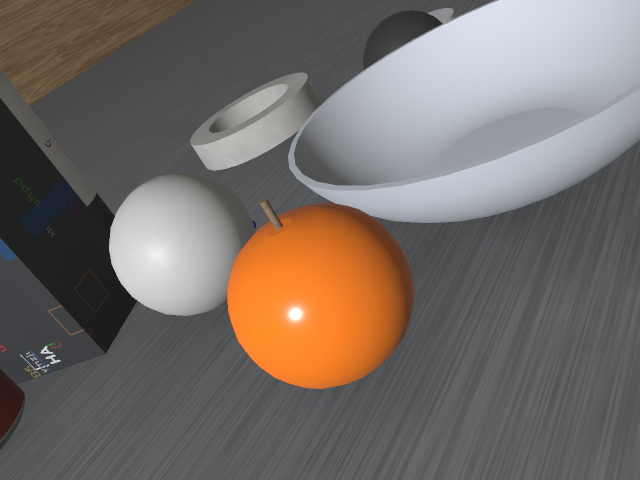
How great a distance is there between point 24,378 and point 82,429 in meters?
0.09

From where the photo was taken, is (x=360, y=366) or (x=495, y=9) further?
(x=495, y=9)

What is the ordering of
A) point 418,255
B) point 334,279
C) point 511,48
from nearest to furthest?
point 334,279 → point 418,255 → point 511,48

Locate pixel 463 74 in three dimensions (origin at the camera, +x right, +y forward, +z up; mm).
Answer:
(78, 312, 90)

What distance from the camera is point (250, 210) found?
1.181 feet

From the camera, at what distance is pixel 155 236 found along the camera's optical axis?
23.7 cm

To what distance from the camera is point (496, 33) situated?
0.30 meters

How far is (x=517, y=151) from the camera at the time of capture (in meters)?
0.17

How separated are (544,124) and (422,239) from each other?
0.268 feet

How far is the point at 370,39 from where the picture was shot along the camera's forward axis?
34.7cm

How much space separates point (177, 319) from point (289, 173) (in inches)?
5.30

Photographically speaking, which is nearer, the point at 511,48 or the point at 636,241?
the point at 636,241

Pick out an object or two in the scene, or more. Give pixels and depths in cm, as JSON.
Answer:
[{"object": "bowl", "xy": [480, 112], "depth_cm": 30.1}]

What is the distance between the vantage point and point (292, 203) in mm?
337

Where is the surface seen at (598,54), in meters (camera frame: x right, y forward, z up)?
(0.129, 0.266, 0.086)

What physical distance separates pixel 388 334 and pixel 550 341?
46mm

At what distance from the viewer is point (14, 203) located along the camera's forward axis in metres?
0.27

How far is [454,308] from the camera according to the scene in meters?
0.20
